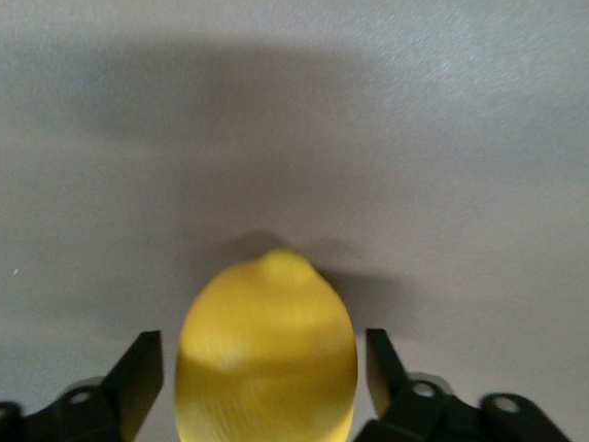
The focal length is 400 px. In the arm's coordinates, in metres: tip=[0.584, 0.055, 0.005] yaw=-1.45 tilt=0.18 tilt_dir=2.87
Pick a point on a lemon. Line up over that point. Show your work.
Lemon: pixel (268, 354)
Where the gripper would land: (267, 323)
Error right in the image ≈ 0.007 m
Error up in the image ≈ 0.023 m, after correcting for the viewing angle (in raw pixels, the point is below the landing spot)
Image right, in the arm's axes = (cos(yaw), sin(yaw)) = (cos(-1.45), sin(-1.45)) = (0.121, -0.993)
Image up, in the arm's axes = (-sin(yaw), cos(yaw)) = (0.993, 0.121)
Move = error right × image right + error up × image up = 0.007 × (0.121, -0.993) + 0.023 × (0.993, 0.121) = (0.024, -0.004) m
New position = tip + move = (0.584, 0.055) + (0.024, -0.004) = (0.608, 0.051) m
Distance to move = √(0.024² + (-0.004)²) = 0.024 m
Already lined up (within 0.02 m)? 0.024 ≥ 0.02, so no
